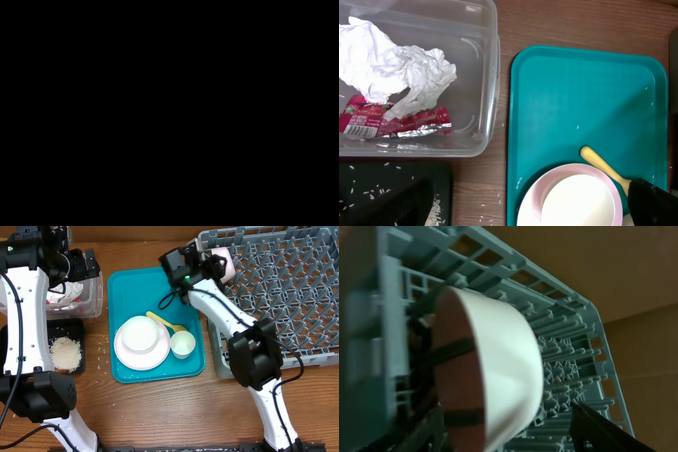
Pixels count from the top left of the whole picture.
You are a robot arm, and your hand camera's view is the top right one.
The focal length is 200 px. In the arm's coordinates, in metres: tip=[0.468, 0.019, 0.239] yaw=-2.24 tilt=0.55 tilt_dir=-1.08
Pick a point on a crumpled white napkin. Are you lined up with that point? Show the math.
Crumpled white napkin: at (389, 59)
Going straight down, the gripper lands at: (495, 140)
Offset right in the picture ≈ -0.146 m
Offset up in the picture ≈ 0.112 m
Picture right, in the arm's axes = (cos(yaw), sin(yaw)) = (cos(-2.24), sin(-2.24)) = (-0.620, -0.784)
Picture up, in the arm's axes = (-sin(yaw), cos(yaw)) = (0.784, -0.620)
Move = offset right × picture right + offset up × picture up = -0.146 × (-0.620, -0.784) + 0.112 × (0.784, -0.620) = (0.178, 0.045) m
New position = tip + move = (0.468, 0.019) + (0.178, 0.045) = (0.646, 0.064) m
Length of the move = √(0.178² + 0.045²) = 0.184 m
Lined up (within 0.02 m)? 0.184 ≥ 0.02, so no
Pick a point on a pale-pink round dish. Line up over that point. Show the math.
Pale-pink round dish: at (579, 198)
Going straight down, the gripper lands at: (495, 140)
Offset right in the picture ≈ 0.144 m
Offset up in the picture ≈ -0.102 m
Picture right, in the arm's axes = (cos(yaw), sin(yaw)) = (cos(-2.24), sin(-2.24)) = (-0.620, -0.784)
Picture up, in the arm's axes = (-sin(yaw), cos(yaw)) = (0.784, -0.620)
Move = offset right × picture right + offset up × picture up = 0.144 × (-0.620, -0.784) + (-0.102) × (0.784, -0.620) = (-0.169, -0.050) m
New position = tip + move = (0.468, 0.019) + (-0.169, -0.050) = (0.299, -0.031) m
Length of the move = √((-0.169)² + (-0.050)²) = 0.176 m
Lined up before moving (within 0.02 m)? 0.176 ≥ 0.02, so no
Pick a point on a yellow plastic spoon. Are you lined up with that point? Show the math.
Yellow plastic spoon: at (603, 167)
Going straight down, the gripper lands at: (495, 140)
Offset right in the picture ≈ 0.189 m
Offset up in the picture ≈ -0.049 m
Picture right, in the arm's axes = (cos(yaw), sin(yaw)) = (cos(-2.24), sin(-2.24)) = (-0.620, -0.784)
Picture up, in the arm's axes = (-sin(yaw), cos(yaw)) = (0.784, -0.620)
Move = offset right × picture right + offset up × picture up = 0.189 × (-0.620, -0.784) + (-0.049) × (0.784, -0.620) = (-0.156, -0.118) m
New position = tip + move = (0.468, 0.019) + (-0.156, -0.118) = (0.312, -0.099) m
Length of the move = √((-0.156)² + (-0.118)²) = 0.196 m
Lined up (within 0.02 m)? 0.196 ≥ 0.02, so no
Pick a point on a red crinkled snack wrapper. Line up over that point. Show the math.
Red crinkled snack wrapper: at (389, 122)
Going straight down, the gripper lands at: (495, 140)
Offset right in the picture ≈ -0.141 m
Offset up in the picture ≈ 0.027 m
Picture right, in the arm's axes = (cos(yaw), sin(yaw)) = (cos(-2.24), sin(-2.24)) = (-0.620, -0.784)
Picture up, in the arm's axes = (-sin(yaw), cos(yaw)) = (0.784, -0.620)
Move = offset right × picture right + offset up × picture up = -0.141 × (-0.620, -0.784) + 0.027 × (0.784, -0.620) = (0.109, 0.094) m
New position = tip + move = (0.468, 0.019) + (0.109, 0.094) = (0.577, 0.113) m
Length of the move = √(0.109² + 0.094²) = 0.144 m
Lined up before moving (within 0.02 m)? 0.144 ≥ 0.02, so no
